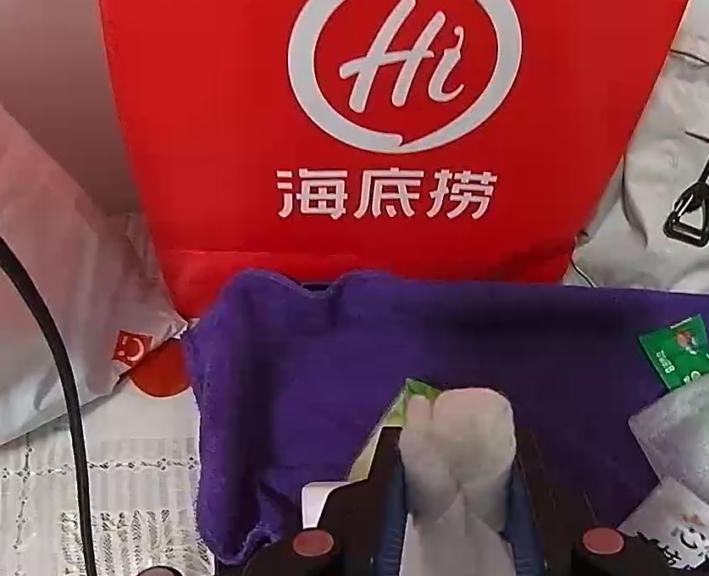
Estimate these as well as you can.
distance camera pixel (533,54)
I need it in cm. Roughly is fine. Leave out the unit.
Answer: 17
How far is pixel (335,477) from me, looking through this camera? I need it in cm. Roughly is fine. Leave out the unit.
Answer: 23
Is it more than 40 cm from the camera to pixel (540,62)? True or false?
Answer: False
the depth at pixel (168,1)? I need it in cm. Roughly is fine. Leave out the unit.
Answer: 15
Please compare pixel (643,450) and pixel (544,122) and say which is nearer to the camera.
Answer: pixel (544,122)
Determine the distance from pixel (544,122) to pixel (168,1). I need it in cm. Roughly is fine. Leave out the unit.
Answer: 16
At what distance from the camera does pixel (152,83) appear? I need it in cm. Roughly is fine. Leave out the unit.
Answer: 18
need distance pixel (335,477) to pixel (533,54)
I need it in cm. Roughly is fine. Leave out the unit.
Answer: 20
